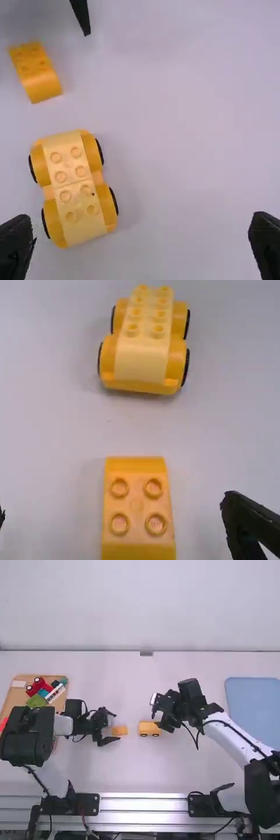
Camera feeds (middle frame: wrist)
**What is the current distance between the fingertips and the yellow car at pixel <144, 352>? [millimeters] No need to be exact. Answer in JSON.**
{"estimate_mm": 90}

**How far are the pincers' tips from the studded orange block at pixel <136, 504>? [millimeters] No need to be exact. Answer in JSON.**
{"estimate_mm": 13}

